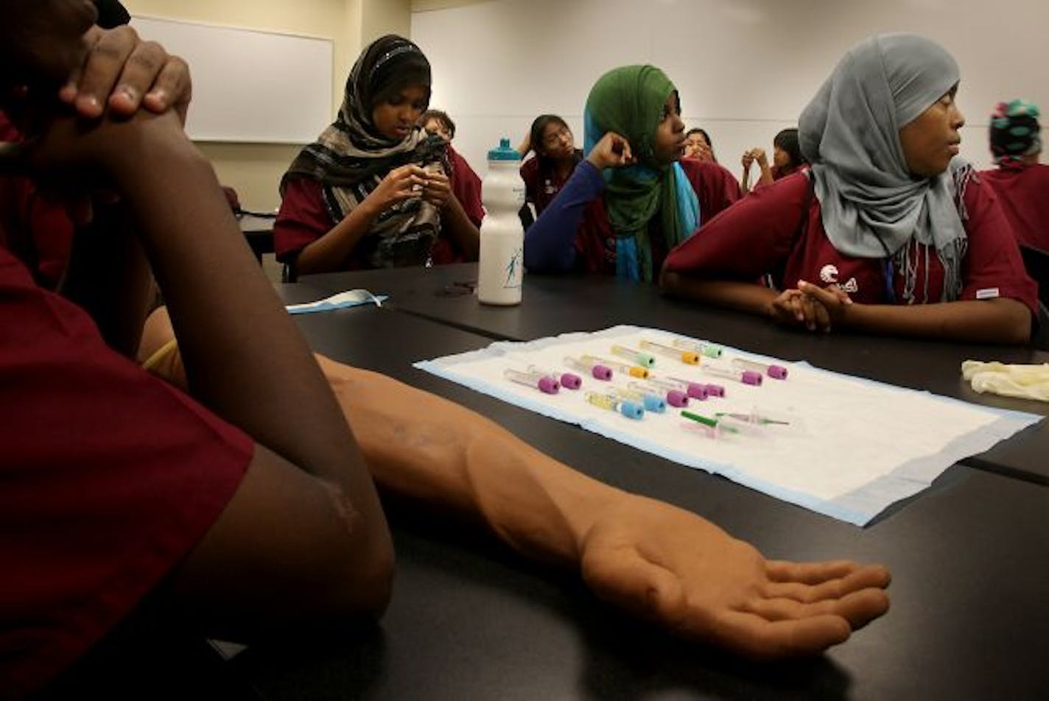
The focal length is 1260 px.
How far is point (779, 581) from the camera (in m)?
0.92
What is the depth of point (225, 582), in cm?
83.3
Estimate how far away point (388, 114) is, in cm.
229.8
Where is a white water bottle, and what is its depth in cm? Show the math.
Position in the image: (502, 228)
Edges: (500, 304), (504, 138)
Size in the image = sqrt((504 - 500)^2 + (304 - 138)^2) = 166 px
Real size: about 22.3 cm
Distance from the camera = focal length * real size / size in the image = 1260 * 22.3 / 166 = 169.3 cm
